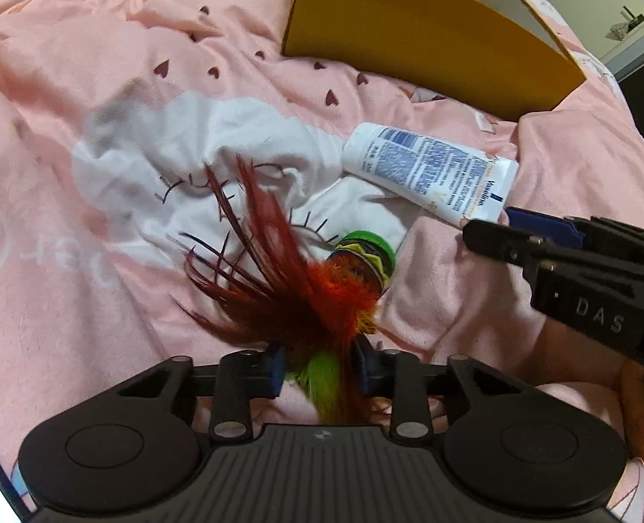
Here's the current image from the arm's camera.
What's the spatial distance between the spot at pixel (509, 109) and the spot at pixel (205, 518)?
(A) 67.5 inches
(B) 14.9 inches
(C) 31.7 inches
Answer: (B) 14.9 inches
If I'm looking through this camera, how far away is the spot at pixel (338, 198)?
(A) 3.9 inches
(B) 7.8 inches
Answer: (B) 7.8 inches
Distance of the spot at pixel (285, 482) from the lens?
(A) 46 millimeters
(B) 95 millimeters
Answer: (A) 46 millimeters
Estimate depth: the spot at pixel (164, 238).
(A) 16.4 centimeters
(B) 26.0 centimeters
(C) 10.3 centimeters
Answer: (A) 16.4 centimeters
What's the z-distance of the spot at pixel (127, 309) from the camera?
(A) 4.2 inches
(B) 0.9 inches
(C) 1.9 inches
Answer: (A) 4.2 inches
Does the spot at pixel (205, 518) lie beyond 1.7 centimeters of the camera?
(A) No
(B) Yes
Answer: (B) Yes
